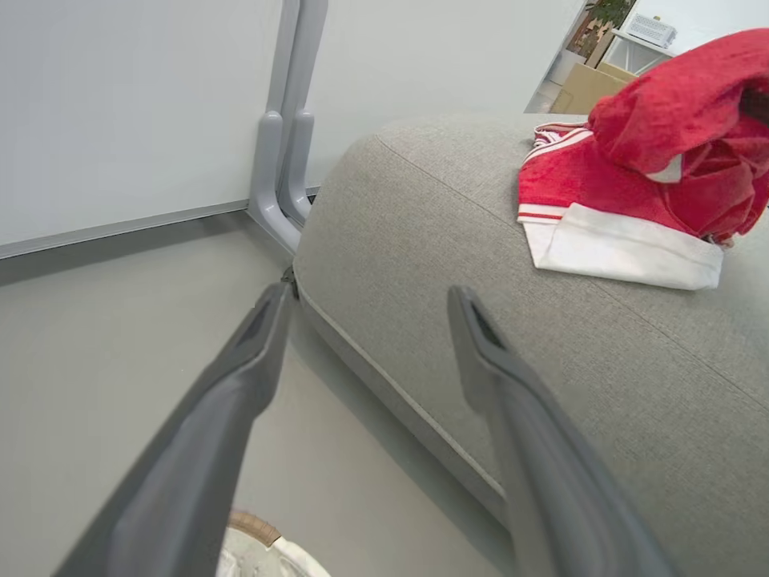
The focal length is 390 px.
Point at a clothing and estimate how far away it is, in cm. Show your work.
Pixel: (647, 181)
Edge pixels: (638, 281), (670, 60)
Span in the image = √((670 − 638)² + (281 − 60)²) = 223 px
True span ≈ 17.2 cm
Distance from the camera = focal length × true span ÷ span in the image = 390 × 17.2 ÷ 223 = 30.1 cm
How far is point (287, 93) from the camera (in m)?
0.62
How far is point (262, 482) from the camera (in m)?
0.42
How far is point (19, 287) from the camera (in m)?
0.51
